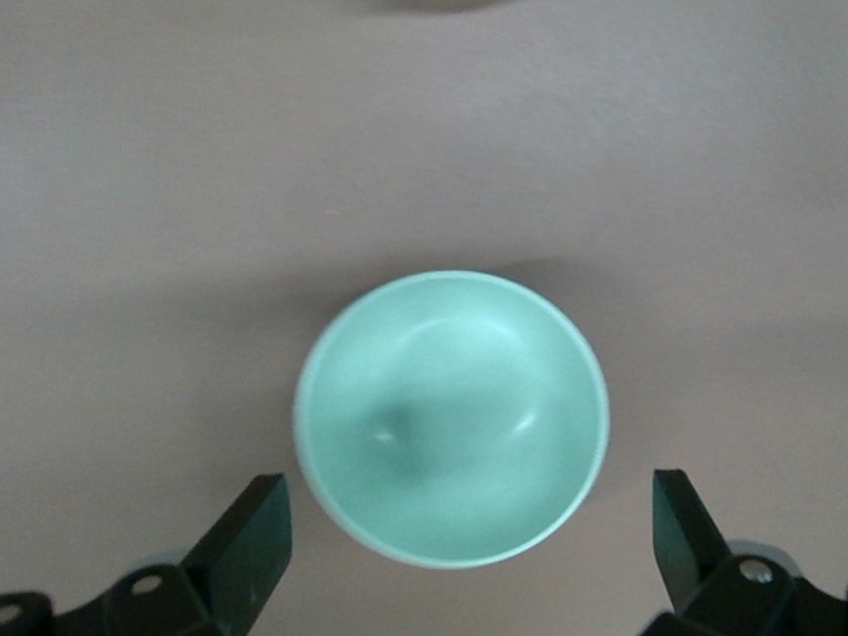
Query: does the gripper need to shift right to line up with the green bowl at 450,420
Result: no
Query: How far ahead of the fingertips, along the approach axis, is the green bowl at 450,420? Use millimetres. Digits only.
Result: 137
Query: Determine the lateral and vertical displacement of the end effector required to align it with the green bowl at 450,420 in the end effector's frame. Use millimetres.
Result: 19 left; 36 down
